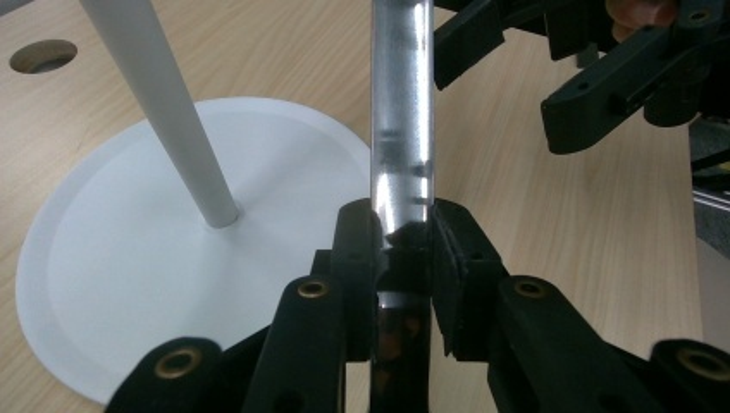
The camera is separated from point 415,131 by 9 cm.
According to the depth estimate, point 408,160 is 9 cm from the camera.
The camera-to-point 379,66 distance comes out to 10 cm.
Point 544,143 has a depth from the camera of 28 cm.
